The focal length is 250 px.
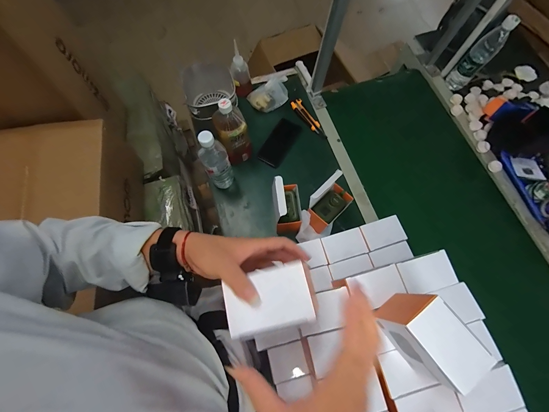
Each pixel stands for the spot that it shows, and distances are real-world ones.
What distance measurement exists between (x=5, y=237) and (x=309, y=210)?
52.0 centimetres

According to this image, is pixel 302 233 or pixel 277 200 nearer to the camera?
pixel 277 200

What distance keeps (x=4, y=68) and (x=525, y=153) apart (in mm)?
1389

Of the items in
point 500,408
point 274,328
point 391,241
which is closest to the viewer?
point 274,328

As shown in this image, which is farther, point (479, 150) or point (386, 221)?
point (479, 150)

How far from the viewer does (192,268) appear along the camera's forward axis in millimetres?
331

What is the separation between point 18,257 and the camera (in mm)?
243

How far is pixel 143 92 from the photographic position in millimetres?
1143

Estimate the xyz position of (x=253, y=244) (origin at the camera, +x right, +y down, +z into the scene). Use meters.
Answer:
(-0.028, 0.051, 0.327)

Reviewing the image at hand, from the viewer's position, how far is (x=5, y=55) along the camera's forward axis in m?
0.55

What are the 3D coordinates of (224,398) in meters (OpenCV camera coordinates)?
(-0.073, 0.283, 0.364)

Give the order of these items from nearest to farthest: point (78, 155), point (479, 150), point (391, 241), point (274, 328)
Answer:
point (274, 328), point (391, 241), point (78, 155), point (479, 150)

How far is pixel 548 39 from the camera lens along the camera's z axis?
1046 millimetres

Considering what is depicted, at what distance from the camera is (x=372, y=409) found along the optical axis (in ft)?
1.27

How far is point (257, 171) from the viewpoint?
2.536ft

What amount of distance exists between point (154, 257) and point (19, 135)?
1.897ft

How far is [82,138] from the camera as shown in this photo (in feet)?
2.10

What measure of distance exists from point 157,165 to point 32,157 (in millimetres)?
347

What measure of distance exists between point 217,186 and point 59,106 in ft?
1.75

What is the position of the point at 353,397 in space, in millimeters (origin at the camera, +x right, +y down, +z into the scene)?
(70, 170, 220)

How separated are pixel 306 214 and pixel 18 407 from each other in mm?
554

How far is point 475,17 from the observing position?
749 millimetres

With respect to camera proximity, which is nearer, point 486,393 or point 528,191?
point 486,393
